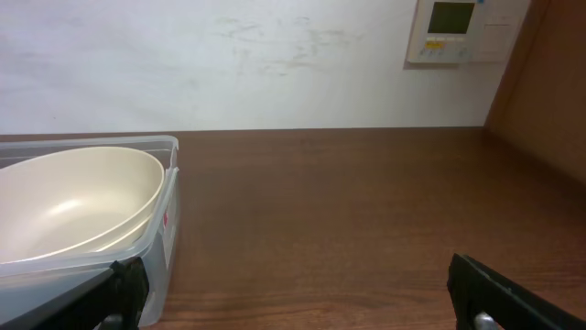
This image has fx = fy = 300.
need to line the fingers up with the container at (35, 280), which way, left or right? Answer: left
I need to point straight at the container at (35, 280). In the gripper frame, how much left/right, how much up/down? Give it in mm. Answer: left 158, down 70
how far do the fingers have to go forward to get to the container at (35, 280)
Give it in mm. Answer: 63
